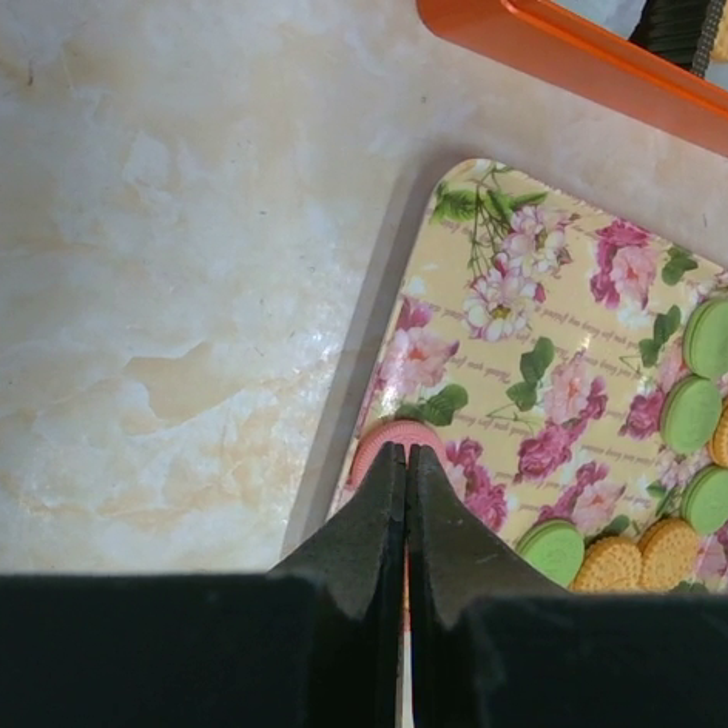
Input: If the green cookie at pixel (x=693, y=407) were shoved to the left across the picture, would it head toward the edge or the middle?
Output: The middle
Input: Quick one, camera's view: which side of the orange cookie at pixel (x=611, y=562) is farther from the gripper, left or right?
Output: Right
